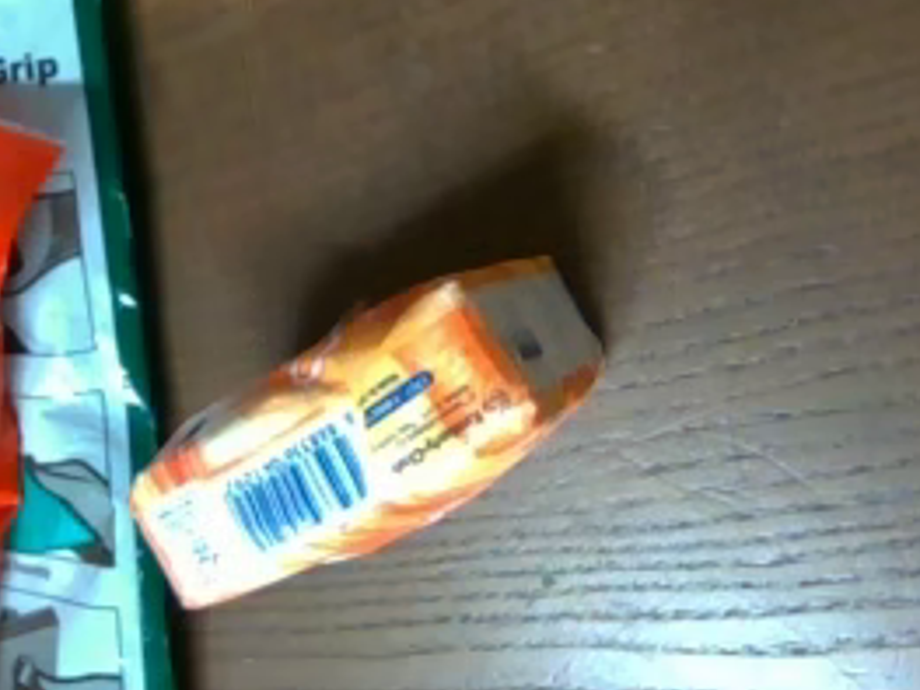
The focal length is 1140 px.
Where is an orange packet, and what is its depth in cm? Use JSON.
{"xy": [320, 467], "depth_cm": 17.8}
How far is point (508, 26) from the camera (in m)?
0.208
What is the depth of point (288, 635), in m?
0.246
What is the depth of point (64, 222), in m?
0.238
